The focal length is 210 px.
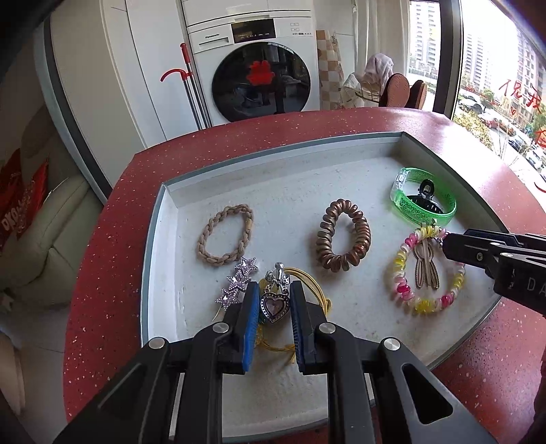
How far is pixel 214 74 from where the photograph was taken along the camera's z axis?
0.75 m

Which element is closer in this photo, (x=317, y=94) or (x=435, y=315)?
(x=435, y=315)

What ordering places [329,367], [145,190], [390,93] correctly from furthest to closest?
[390,93], [145,190], [329,367]

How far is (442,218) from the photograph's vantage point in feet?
0.46

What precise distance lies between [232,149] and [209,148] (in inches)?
1.74

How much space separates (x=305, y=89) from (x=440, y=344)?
1.15m

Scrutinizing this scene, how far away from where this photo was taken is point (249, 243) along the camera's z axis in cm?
16.5

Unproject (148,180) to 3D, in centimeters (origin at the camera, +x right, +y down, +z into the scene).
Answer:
(-19.2, -8.1, 26.9)

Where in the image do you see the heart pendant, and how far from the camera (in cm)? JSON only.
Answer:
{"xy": [274, 305], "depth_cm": 12.2}

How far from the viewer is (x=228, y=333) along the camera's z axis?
7.4cm

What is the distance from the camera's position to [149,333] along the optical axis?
0.10 meters

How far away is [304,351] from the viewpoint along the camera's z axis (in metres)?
0.07

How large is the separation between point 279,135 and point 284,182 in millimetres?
128

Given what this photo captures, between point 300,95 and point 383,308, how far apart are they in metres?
1.11

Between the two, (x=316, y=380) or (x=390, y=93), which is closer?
(x=316, y=380)

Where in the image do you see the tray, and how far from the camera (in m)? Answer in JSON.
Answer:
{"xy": [163, 218], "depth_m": 0.170}

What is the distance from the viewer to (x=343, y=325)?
0.12m

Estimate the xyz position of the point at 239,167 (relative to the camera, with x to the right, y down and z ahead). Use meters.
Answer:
(-0.035, -0.064, 0.196)

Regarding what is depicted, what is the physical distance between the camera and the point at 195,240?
0.17 metres
